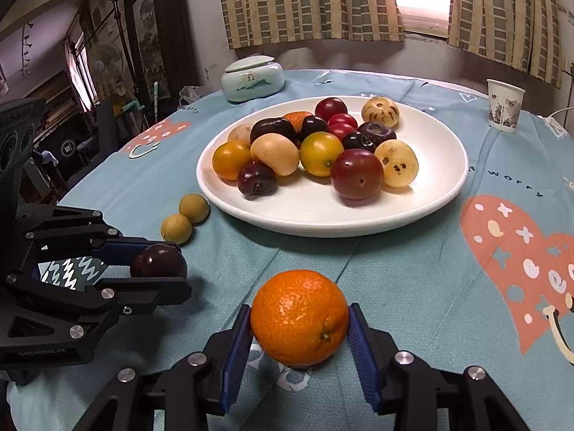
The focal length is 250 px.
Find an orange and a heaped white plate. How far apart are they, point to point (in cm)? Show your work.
Orange: pixel (299, 312), depth: about 10.0 cm
Heaped white plate: pixel (306, 205), depth: about 19.5 cm
Gap across the image: about 5.9 cm
Depth gap = 19.5 - 10.0 = 9.5 cm
Distance = sqrt(gap across the image^2 + depth gap^2) = sqrt(5.9^2 + 9.5^2) = 11.2 cm
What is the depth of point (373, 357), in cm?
7.8
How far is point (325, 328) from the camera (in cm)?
10.0
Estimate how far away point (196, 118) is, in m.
0.419
